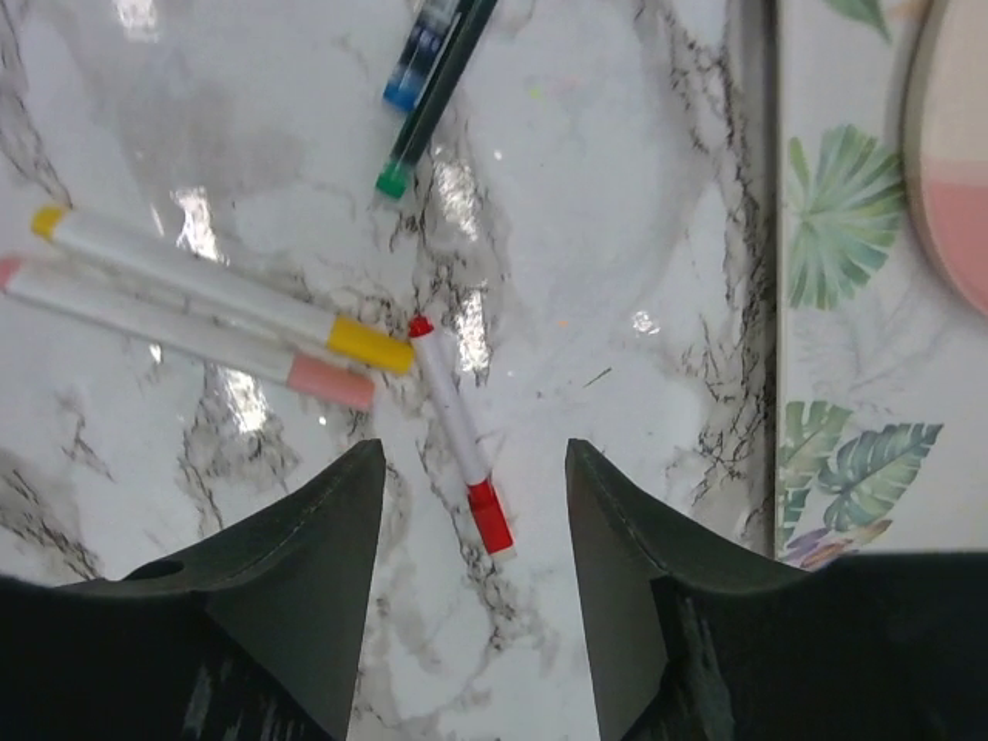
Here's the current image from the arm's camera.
Distance the end effector must still advance to draw even with the slim white pen at pixel 108,243, in mm? Reply in plain English. 74 millimeters along the approach axis.
Which one is less far from the gripper tips: the blue pen at pixel 434,31 or the leaf-printed tray at pixel 883,394? Reply in plain English. Nearer: the blue pen
If the gripper moves 100 millimeters in the direction it points, is it still short of the yellow cap at pixel 355,340, or not? (yes/no) no
Right or left: which way to slide the gripper toward the slim white pen at pixel 108,243? Reply in plain English. Pretty sure it's left.
Does the yellow cap at pixel 355,340 appear on the left or right relative to the tool tip? Reply in plain English. Hmm, left.
